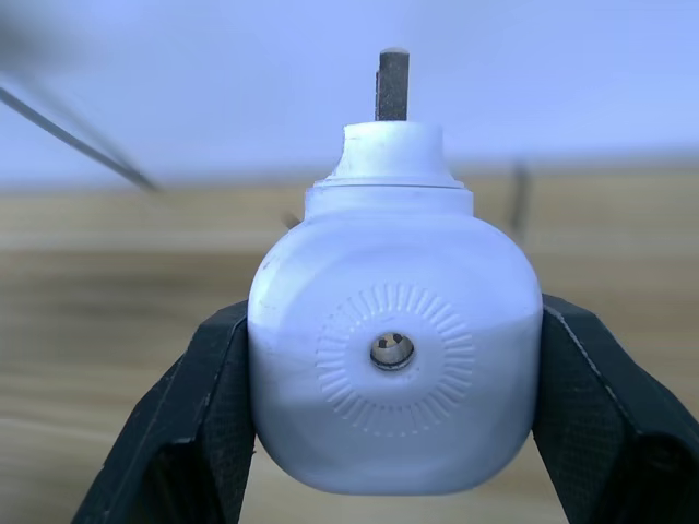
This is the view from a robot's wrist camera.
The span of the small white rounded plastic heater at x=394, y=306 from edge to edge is 55 millimeters.
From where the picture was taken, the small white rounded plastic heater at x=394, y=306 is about 76 millimeters away.
